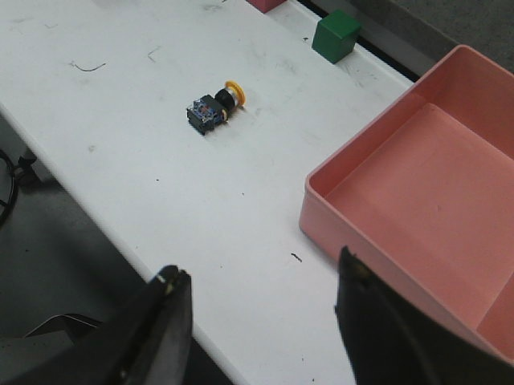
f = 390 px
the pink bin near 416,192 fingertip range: 17.3in
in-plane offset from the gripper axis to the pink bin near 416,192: right 7.9in and down 4.7in
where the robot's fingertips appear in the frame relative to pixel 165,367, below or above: above
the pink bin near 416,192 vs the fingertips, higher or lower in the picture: higher
